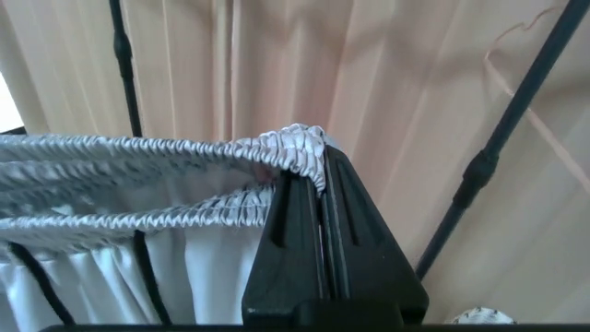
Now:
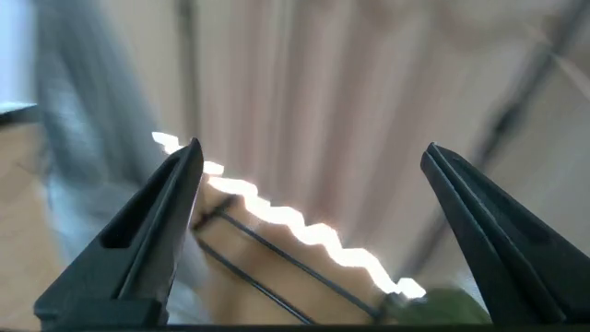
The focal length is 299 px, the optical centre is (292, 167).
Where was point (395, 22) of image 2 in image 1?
[353, 52]
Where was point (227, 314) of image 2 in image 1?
out of view
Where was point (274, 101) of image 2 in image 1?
[233, 134]
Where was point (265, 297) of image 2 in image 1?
out of view
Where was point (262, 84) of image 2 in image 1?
[218, 117]
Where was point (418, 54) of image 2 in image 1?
[380, 84]
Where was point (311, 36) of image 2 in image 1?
[266, 67]
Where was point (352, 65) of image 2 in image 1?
[312, 95]
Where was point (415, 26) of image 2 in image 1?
[374, 55]
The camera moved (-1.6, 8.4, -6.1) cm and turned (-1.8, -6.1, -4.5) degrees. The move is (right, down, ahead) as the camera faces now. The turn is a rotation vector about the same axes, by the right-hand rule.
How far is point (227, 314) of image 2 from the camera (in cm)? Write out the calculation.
Same point in image 1: out of view, so can't triangulate
Estimated depth: about 100.4 cm
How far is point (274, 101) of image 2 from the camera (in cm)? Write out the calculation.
Same point in image 1: (233, 134)
Lens distortion: small
With the camera's turn undone = (233, 134) rotated by (1.8, 6.1, 4.5) degrees = (268, 122)
Parallax in y = 122 - 101 = 21 px
Pixels from centre = 122 - 167 = -45 px
Depth = (focal length * move down - pixels from centre * move ahead) / parallax = (299 * 8.4 - (-45) * (-6.1)) / 21 = (2511.6 - 274.5) / 21 = 2237.1 / 21 = 106.5 cm
